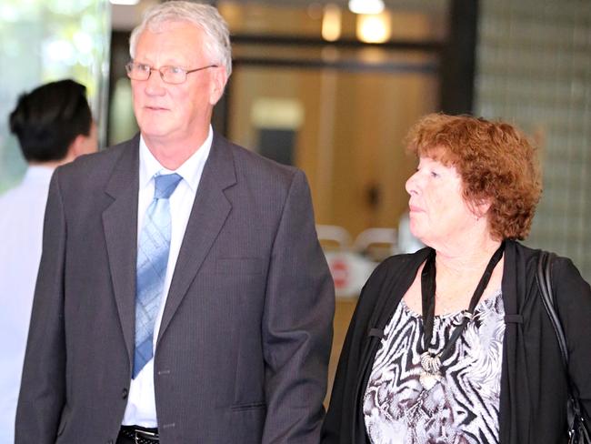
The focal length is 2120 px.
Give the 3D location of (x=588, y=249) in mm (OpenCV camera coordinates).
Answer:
(1973, 187, 14297)

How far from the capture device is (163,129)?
243 inches

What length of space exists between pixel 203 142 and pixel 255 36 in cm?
839

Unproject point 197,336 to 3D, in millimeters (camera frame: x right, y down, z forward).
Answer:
(-279, 325, 6055)

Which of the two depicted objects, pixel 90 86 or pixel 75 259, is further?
pixel 90 86

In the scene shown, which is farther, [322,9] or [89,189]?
[322,9]

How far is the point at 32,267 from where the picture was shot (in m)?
7.78

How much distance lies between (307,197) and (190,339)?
2.38 feet

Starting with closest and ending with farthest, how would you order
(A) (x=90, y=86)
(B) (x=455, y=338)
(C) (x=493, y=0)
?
(B) (x=455, y=338)
(A) (x=90, y=86)
(C) (x=493, y=0)

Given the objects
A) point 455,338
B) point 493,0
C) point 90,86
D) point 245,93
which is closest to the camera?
point 455,338

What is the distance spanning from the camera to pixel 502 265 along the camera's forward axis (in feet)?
20.5

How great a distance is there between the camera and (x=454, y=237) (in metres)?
6.28

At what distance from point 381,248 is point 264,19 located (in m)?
4.96

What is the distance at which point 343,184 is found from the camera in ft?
86.0

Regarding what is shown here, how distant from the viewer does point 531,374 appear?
5.82m

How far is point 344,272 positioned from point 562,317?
12.8 metres

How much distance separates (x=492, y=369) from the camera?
5.87 meters

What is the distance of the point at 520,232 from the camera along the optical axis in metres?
6.37

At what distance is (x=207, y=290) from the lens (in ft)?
20.0

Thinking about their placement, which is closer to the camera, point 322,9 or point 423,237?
point 423,237

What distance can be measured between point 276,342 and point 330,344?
28cm

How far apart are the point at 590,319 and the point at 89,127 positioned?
325cm

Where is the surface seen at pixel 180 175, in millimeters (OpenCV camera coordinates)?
(-346, -141, 6395)
